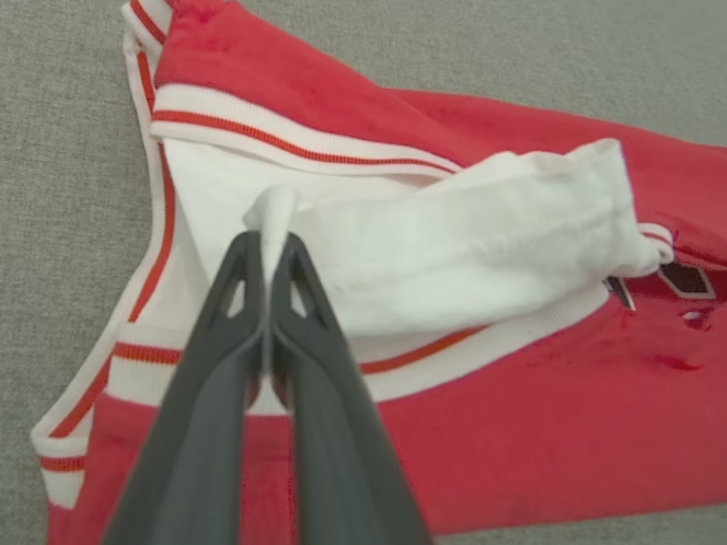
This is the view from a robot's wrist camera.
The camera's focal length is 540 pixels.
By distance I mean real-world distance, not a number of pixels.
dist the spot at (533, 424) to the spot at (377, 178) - 0.09 m
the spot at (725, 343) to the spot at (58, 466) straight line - 0.25 m
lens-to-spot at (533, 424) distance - 0.19 m
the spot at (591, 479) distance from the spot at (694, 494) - 0.05 m
